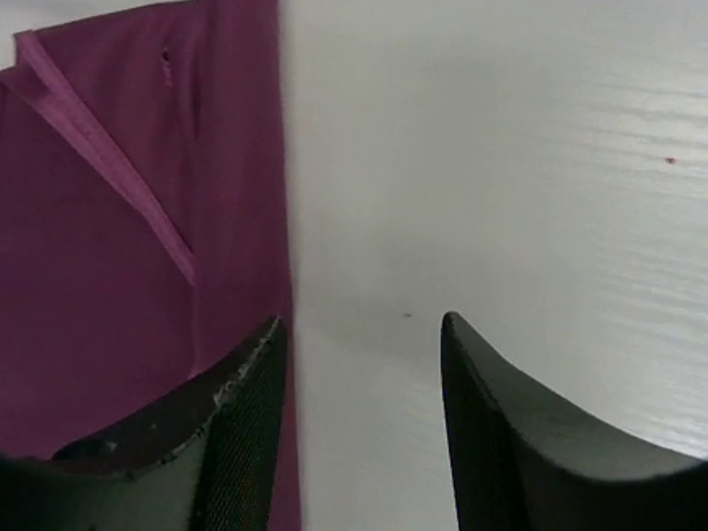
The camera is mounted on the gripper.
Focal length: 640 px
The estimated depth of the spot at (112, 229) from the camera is 10in.
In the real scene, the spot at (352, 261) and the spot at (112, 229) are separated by 4in, point to point.
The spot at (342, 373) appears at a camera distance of 9in.
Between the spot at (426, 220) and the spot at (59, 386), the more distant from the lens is the spot at (59, 386).
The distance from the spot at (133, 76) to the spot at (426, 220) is 5in.
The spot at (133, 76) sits 10in from the camera.
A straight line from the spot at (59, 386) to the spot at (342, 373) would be 5in long.
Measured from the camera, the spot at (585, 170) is 8in away.
